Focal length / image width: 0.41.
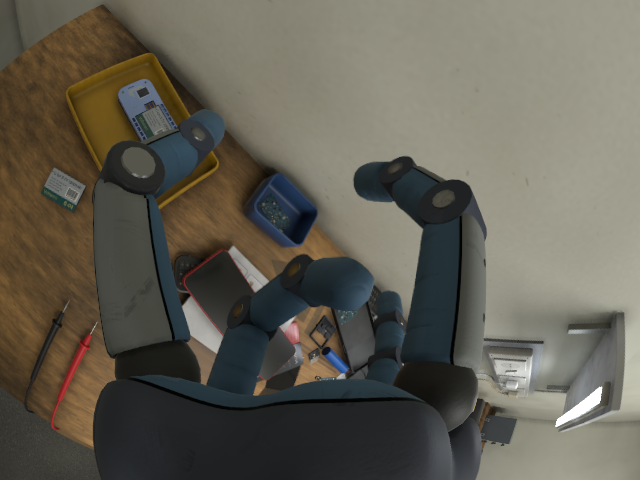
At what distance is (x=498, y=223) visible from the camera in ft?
0.816

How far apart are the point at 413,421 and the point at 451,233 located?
1.84 inches

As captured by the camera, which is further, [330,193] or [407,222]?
[330,193]

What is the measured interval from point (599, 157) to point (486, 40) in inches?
5.58

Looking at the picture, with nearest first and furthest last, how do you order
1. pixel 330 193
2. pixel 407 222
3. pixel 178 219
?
pixel 178 219, pixel 407 222, pixel 330 193

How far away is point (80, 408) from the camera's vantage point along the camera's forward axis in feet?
0.549

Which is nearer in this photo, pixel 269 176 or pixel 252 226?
pixel 252 226

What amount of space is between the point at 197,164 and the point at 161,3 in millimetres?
306

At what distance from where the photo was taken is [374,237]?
386mm

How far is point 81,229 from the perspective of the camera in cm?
20.5

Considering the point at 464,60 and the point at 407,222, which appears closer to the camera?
the point at 464,60

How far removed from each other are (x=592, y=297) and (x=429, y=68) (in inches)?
15.46

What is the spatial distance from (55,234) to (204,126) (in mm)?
264

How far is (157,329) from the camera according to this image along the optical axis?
0.040m

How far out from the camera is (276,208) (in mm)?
377

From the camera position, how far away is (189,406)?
0.032 meters

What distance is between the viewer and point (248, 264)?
325 millimetres

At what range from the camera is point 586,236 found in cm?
18.4

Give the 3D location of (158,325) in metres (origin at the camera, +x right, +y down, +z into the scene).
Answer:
(-0.030, 0.016, 0.041)

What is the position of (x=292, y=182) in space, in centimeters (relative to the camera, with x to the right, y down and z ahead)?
(-3.9, -8.3, 36.9)

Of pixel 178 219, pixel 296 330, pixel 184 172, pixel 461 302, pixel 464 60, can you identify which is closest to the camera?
pixel 461 302

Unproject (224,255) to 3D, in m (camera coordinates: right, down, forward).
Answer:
(-0.113, 0.018, 0.297)

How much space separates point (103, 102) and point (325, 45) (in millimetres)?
274
